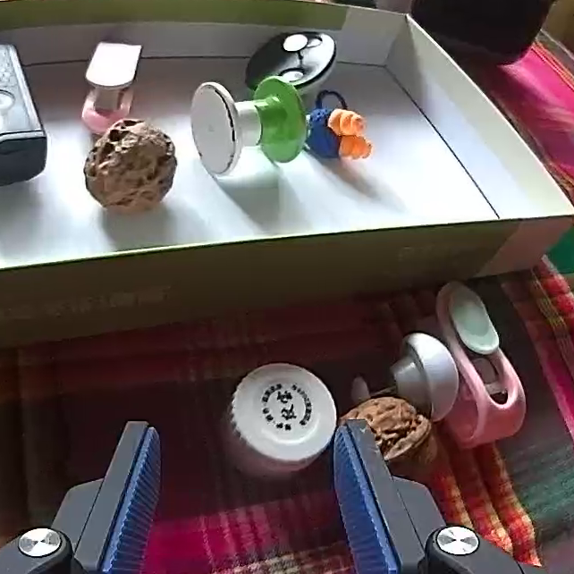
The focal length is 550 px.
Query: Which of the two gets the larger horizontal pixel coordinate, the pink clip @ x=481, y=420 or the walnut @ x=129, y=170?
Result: the pink clip
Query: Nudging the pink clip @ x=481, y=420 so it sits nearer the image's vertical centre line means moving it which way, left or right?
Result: left
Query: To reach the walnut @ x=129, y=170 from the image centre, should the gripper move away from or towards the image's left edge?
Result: towards
